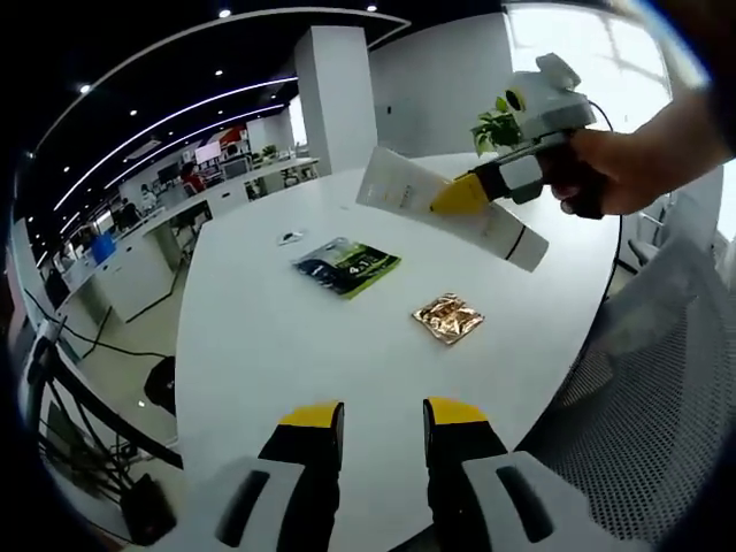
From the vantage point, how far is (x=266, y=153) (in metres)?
4.252

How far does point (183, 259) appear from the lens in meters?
2.537

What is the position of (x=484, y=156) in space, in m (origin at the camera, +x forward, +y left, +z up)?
(1.236, -0.647, 0.829)

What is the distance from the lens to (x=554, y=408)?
0.162 metres

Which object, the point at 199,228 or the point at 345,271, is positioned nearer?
the point at 345,271

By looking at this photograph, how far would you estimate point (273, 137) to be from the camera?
4.795 meters

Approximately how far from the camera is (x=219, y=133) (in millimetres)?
4142

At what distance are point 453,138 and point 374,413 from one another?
3.139 meters

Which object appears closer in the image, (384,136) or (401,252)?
(401,252)

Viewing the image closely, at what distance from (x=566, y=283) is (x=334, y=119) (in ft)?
9.298

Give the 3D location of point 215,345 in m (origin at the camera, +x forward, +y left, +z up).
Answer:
(0.267, 0.220, -0.073)

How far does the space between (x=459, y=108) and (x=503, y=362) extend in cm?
305.3

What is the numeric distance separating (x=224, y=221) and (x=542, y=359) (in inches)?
38.72

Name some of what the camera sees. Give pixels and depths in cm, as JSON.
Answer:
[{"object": "white tabletop", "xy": [276, 345], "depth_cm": 26.1}, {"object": "white tube", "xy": [401, 186], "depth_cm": 19.8}, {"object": "small coppery foil sachet", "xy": [446, 317], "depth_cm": 26.8}, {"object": "dark green-and-black pouch", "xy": [349, 265], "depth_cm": 37.4}]

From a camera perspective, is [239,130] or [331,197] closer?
[331,197]

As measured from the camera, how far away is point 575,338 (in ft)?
0.703

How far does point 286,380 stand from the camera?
0.223 metres

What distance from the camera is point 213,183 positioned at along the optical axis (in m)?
3.467
